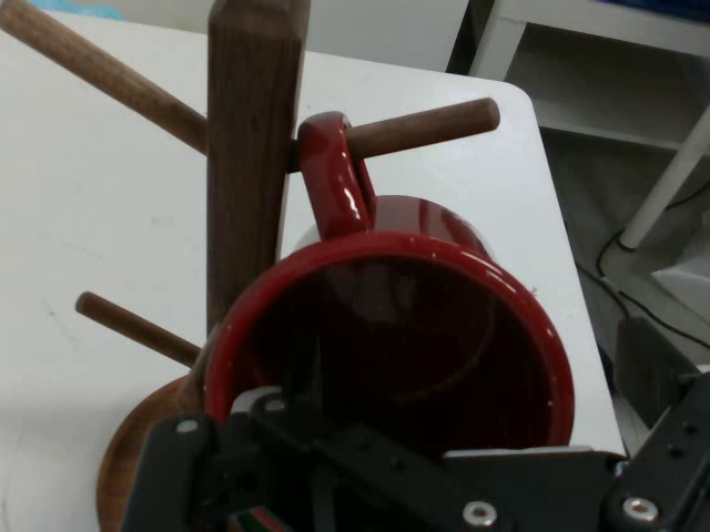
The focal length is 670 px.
### Which way would a fan aimed from the red mug at the handle push the air, right or left as seen by the camera?
A: left
B: right
A

### In a top-to-bottom list of what's in the photo, would the red mug be placed after the peg?
A: no
B: yes
B

### Tap the red mug on its left side, camera view. Does the red mug end up farther or closer, relative to the handle?
A: farther
B: closer
A

